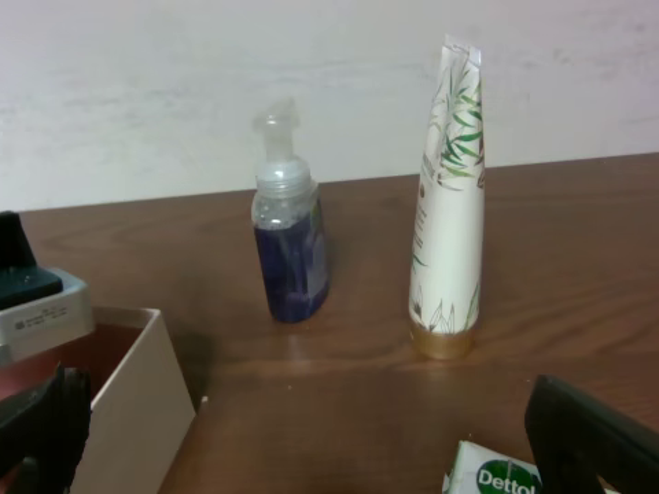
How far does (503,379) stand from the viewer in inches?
12.12

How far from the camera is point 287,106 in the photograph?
540mm

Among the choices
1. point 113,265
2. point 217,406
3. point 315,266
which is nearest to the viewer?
point 217,406

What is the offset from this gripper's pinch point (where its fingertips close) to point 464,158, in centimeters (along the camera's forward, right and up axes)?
(15.6, 8.0, 8.4)

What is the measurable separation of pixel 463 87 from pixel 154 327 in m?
0.214

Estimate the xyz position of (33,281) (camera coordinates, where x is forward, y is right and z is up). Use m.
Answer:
(0.178, -0.123, -0.015)

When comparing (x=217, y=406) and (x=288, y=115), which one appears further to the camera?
(x=288, y=115)

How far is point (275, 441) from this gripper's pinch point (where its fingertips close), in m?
0.204

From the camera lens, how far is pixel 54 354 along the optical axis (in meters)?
0.283

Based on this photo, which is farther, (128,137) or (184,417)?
(128,137)

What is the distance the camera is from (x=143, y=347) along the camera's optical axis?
230 millimetres

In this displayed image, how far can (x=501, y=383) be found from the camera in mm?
305

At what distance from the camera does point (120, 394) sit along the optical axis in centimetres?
20.8

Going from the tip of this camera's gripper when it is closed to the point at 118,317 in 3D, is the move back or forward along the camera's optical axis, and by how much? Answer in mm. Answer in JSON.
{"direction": "forward", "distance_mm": 157}

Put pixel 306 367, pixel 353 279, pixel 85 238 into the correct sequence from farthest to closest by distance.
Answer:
pixel 85 238 → pixel 353 279 → pixel 306 367

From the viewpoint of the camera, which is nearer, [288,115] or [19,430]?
[19,430]

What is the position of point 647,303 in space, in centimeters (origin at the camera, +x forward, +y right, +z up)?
(36.1, 25.0, -4.5)

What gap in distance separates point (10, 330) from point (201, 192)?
44.6cm

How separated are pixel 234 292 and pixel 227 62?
0.276 metres

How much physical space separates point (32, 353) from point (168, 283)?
0.262 m

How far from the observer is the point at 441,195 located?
0.872 ft

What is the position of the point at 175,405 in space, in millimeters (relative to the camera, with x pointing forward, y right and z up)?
(264, -93, -96)

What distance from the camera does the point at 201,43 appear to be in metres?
0.497

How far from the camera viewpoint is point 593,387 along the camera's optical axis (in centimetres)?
29.7

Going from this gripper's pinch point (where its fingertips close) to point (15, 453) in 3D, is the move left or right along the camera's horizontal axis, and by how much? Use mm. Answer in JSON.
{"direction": "left", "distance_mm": 47}

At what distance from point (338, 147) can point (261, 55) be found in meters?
0.144

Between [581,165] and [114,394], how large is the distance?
1.992ft
